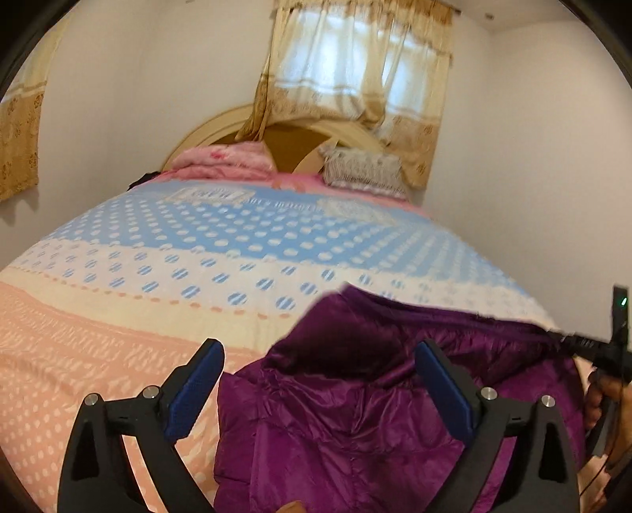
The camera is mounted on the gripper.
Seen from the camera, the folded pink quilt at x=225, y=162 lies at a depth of 114.4 centimetres.
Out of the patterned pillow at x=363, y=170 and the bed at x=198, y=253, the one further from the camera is the patterned pillow.
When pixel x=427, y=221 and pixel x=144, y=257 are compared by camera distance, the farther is pixel x=427, y=221.
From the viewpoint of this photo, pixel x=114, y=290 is 29.7 centimetres away.
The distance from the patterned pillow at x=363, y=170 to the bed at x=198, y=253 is 132.1 centimetres.
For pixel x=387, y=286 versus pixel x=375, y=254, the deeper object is pixel x=375, y=254.
